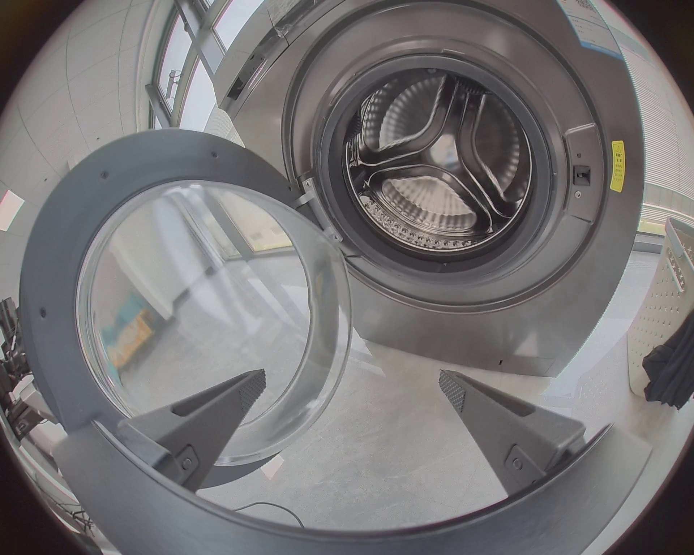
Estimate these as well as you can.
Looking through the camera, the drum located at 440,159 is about 0.396 m away.
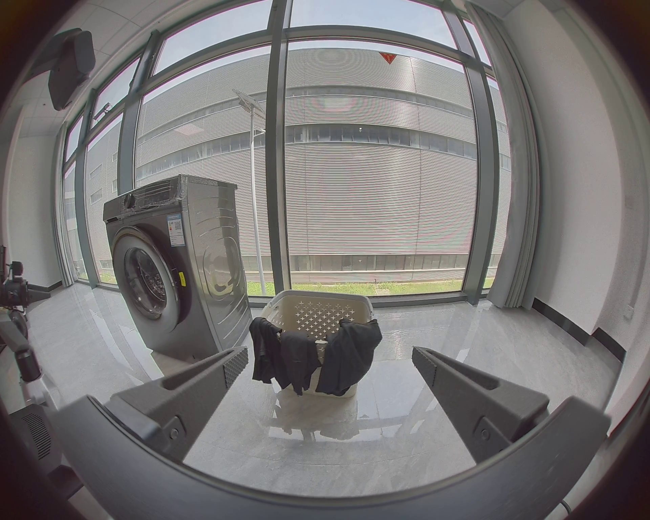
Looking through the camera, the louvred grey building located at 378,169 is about 1.021 m away.
